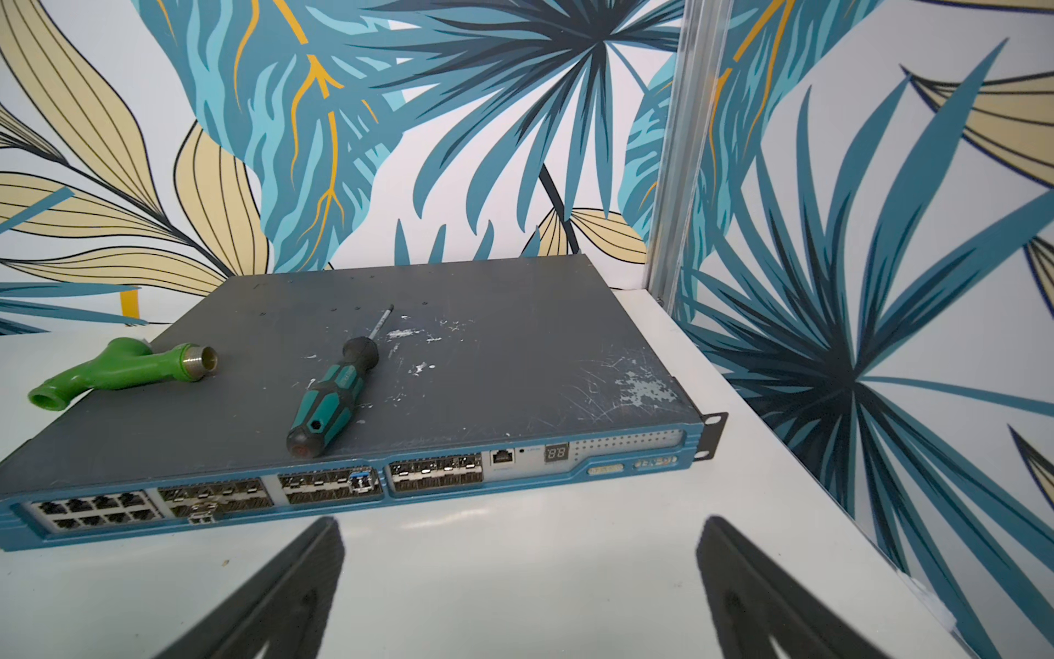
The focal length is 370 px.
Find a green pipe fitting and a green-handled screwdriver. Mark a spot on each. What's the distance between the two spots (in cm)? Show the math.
Green pipe fitting: pixel (126, 364), depth ≈ 27.4 cm
Green-handled screwdriver: pixel (324, 415), depth ≈ 22.1 cm
Gap in the image plane ≈ 17.6 cm
Depth gap = 27.4 − 22.1 = 5.3 cm
Straight-line distance = √(gap in the image plane² + depth gap²) = √(17.6² + 5.3²) = 18.4 cm
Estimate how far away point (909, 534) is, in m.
0.247
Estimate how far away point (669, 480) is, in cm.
26.1
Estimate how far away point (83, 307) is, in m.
0.451
